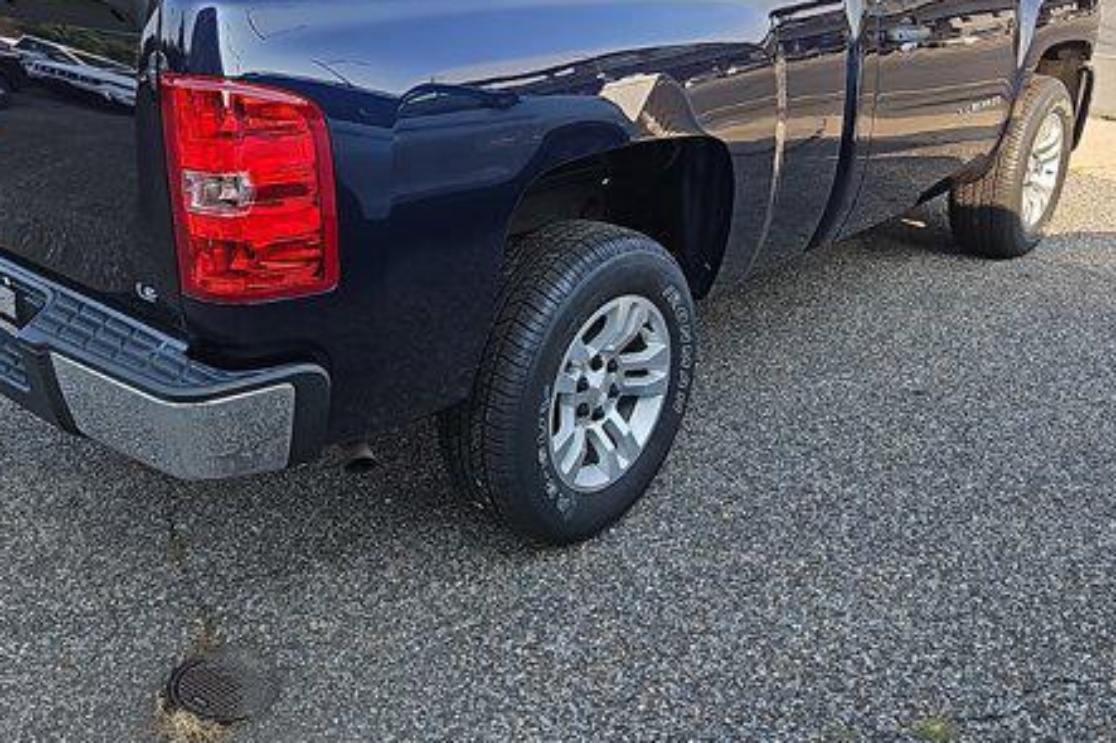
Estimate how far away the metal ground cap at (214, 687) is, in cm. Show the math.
Endpoints: (164, 687), (279, 687)
Real size ≈ 24.2 cm
Size in the image = 279 - 164 = 115 px
Focal length ≈ 1130 px
Depth = focal length · real size / size in the image = 1130 · 24.2 / 115 = 237.8 cm
